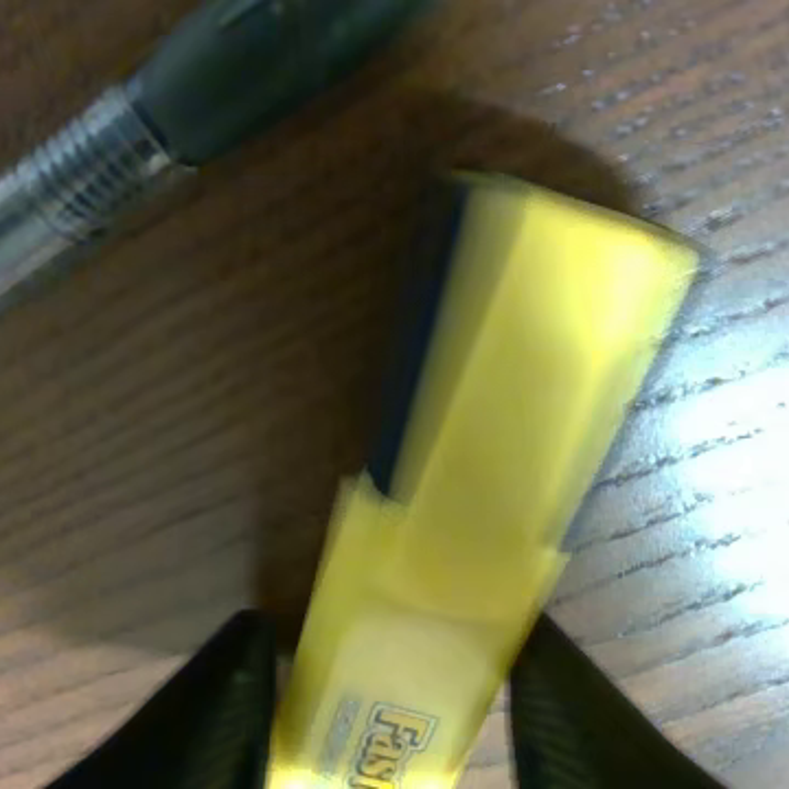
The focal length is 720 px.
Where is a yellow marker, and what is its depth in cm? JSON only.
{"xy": [568, 277], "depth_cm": 6.3}
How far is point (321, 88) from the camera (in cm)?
6.7
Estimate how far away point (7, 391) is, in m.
0.09
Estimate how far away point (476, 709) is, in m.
0.08
